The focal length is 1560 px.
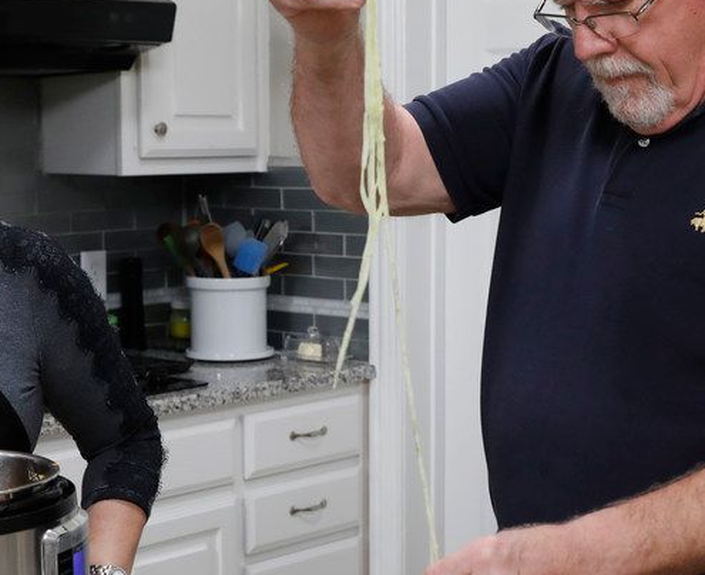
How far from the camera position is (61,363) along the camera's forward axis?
1.84 m

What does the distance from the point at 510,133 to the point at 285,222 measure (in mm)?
2163

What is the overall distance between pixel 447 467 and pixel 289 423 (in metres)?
0.48

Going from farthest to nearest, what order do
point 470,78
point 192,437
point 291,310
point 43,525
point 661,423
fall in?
point 291,310, point 192,437, point 470,78, point 661,423, point 43,525

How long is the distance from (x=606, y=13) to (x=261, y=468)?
7.18 feet

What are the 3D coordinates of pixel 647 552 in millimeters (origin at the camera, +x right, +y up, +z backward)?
(274, -247, -1449)

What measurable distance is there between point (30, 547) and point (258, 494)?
2306 millimetres

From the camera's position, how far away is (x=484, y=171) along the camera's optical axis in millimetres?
2031

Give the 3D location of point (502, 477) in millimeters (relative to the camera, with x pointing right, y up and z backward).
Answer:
(177, -225, -1847)

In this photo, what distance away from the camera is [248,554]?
3702 millimetres

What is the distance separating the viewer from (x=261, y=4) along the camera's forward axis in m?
4.09

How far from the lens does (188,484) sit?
11.5ft

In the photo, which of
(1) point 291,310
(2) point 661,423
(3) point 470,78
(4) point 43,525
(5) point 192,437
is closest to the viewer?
(4) point 43,525

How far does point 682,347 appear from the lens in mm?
1702

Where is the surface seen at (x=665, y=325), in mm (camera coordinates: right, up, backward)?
(341, -41, -1709)

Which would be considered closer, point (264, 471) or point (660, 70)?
point (660, 70)

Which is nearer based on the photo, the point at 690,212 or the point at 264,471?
the point at 690,212

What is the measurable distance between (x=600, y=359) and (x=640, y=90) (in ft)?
0.98

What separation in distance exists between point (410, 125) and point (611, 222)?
342mm

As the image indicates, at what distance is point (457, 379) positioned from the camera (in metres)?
4.01

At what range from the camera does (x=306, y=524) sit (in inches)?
151

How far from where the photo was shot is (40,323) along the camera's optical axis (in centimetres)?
181
